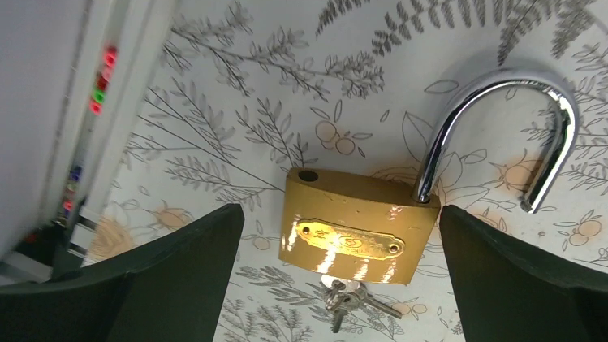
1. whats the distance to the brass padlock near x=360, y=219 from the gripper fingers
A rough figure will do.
1 centimetre
